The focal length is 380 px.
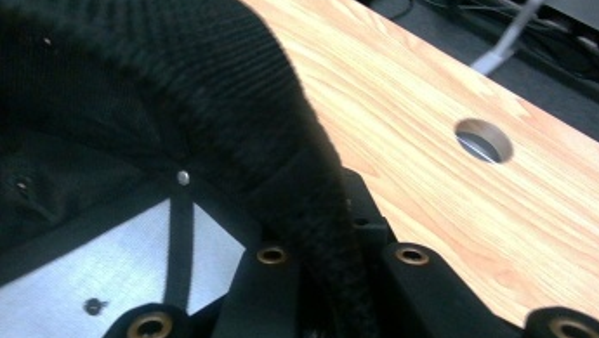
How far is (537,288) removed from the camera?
0.807 ft

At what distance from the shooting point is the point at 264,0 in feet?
1.31

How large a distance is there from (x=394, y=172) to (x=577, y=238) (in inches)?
5.42

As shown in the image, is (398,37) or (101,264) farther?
(398,37)

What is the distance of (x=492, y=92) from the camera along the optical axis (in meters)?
0.37

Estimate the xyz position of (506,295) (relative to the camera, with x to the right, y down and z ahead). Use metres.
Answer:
(0.129, 0.080, 0.239)

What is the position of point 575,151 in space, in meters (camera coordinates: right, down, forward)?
(0.240, -0.015, 0.337)

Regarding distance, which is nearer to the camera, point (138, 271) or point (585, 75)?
point (138, 271)

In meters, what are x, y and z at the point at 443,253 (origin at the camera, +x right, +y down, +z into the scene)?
(0.094, 0.056, 0.249)

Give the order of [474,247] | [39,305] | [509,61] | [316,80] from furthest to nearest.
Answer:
[509,61]
[316,80]
[474,247]
[39,305]

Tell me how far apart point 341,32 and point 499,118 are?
0.17 m

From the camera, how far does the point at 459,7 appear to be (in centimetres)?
176.4

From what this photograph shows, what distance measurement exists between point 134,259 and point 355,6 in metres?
0.35

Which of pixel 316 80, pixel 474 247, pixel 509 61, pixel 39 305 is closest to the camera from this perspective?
pixel 39 305

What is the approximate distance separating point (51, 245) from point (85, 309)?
0.04m

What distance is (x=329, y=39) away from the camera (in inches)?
14.83

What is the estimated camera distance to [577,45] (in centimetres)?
175.0

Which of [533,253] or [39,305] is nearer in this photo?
[39,305]

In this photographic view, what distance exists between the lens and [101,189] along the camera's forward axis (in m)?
0.21

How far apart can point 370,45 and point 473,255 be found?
8.89 inches

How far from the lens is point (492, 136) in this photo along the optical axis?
331 mm

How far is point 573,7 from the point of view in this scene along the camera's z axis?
1.34 metres

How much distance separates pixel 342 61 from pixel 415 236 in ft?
0.60
